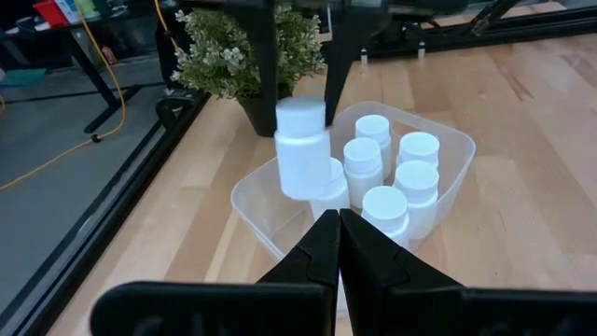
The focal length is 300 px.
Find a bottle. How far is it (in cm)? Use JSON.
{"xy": [301, 135], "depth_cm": 21.0}
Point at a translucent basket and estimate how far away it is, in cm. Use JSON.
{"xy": [278, 217], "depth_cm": 34.5}
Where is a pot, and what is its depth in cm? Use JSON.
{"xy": [249, 103], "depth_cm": 41.1}
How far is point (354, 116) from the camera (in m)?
0.34
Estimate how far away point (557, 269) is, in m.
0.25
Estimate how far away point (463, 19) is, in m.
0.63
